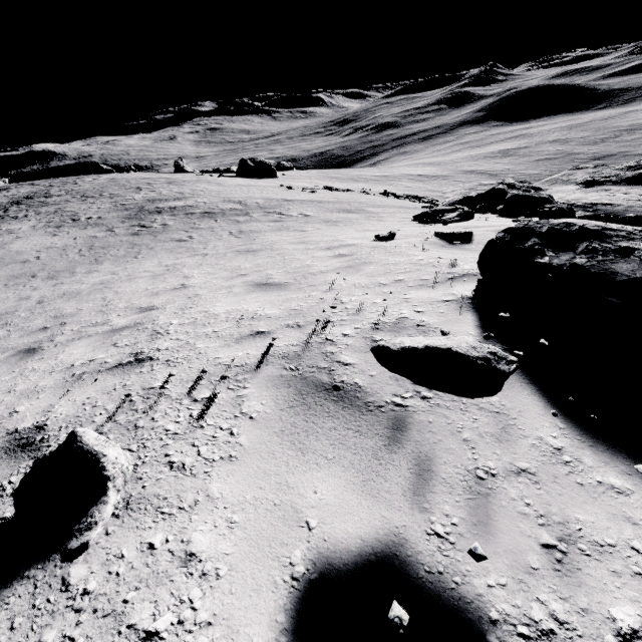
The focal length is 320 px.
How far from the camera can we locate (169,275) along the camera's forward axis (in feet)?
28.5

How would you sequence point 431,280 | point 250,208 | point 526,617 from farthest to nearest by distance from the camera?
point 250,208, point 431,280, point 526,617

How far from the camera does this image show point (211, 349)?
3.21 metres

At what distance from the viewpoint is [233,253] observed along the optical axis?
10.0m

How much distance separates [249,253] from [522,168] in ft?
197

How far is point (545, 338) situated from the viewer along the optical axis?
8.72 feet

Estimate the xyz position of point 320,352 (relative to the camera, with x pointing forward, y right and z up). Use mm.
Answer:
(2820, -4, -278)

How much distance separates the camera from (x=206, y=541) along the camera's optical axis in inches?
55.2

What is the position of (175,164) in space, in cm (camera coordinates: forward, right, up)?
(5022, -2283, 2456)

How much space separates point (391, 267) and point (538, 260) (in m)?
2.66

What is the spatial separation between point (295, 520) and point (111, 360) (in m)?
3.14

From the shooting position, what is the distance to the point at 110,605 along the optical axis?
1.20 metres

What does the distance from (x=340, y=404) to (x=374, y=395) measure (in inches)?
10.0

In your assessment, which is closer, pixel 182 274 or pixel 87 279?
pixel 182 274

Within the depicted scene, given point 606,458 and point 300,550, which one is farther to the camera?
point 606,458

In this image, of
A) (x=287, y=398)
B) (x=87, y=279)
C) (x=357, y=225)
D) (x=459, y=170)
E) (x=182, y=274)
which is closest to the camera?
(x=287, y=398)

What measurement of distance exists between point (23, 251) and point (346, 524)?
69.0 feet

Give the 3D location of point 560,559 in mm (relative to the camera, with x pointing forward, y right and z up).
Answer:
(1316, 981, -977)

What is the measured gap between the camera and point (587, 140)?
62656 millimetres

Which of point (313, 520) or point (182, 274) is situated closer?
point (313, 520)

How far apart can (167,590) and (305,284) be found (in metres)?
4.68

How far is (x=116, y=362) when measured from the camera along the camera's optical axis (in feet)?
11.5

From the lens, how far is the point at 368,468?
177 centimetres
